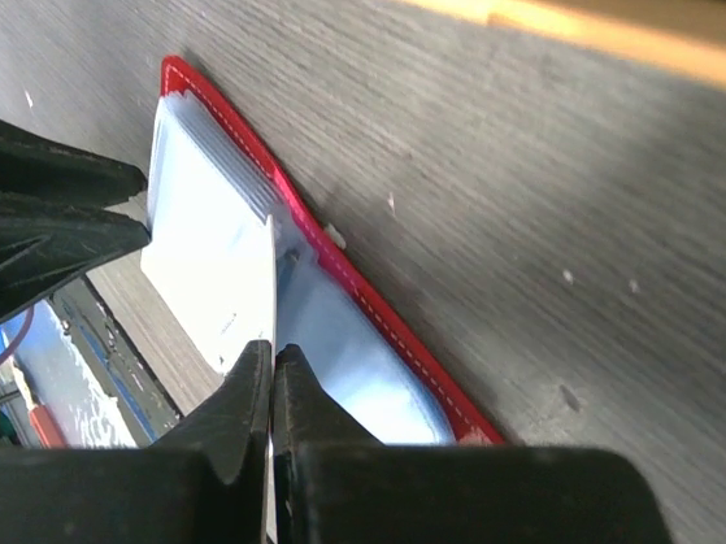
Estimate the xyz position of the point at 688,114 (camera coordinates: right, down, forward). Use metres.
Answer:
(0.047, -0.023, 0.090)

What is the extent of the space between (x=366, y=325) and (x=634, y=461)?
2.61 inches

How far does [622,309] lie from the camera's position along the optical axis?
0.107 metres

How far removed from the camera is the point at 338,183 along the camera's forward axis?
0.491 feet

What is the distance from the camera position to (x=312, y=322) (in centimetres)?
16.1

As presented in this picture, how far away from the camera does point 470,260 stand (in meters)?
0.127

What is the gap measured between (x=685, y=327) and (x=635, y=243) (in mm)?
16

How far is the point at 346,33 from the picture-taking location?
130mm

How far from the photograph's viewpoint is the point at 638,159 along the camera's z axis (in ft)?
0.317

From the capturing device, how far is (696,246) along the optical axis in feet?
0.312

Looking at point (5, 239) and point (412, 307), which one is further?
point (5, 239)

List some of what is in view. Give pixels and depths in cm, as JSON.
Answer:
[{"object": "white credit card", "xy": [272, 272], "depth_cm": 16.1}]

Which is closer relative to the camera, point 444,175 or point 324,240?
point 444,175

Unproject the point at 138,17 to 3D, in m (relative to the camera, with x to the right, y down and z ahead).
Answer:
(-0.081, -0.093, 0.196)

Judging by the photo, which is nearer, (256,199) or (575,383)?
(575,383)

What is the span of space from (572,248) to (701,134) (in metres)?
0.028

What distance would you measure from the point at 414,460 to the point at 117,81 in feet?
0.779

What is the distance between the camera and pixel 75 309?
0.419 m
